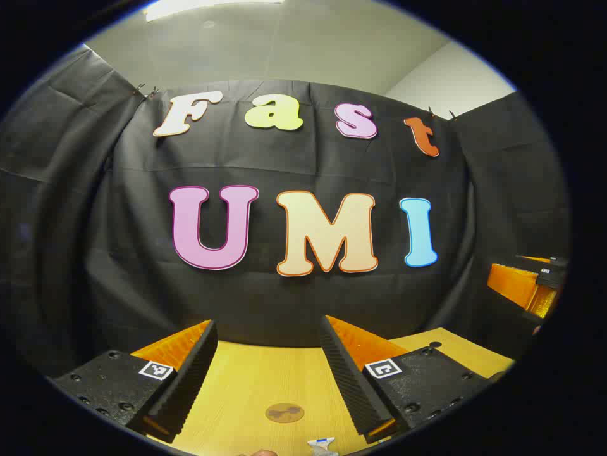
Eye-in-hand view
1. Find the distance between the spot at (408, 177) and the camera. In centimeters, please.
72.0
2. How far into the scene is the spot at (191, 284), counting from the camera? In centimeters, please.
57.3
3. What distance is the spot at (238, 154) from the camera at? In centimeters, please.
65.1
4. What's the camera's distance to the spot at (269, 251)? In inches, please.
24.3
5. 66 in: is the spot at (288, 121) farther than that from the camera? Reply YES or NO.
NO
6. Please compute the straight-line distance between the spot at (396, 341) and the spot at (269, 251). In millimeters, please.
636
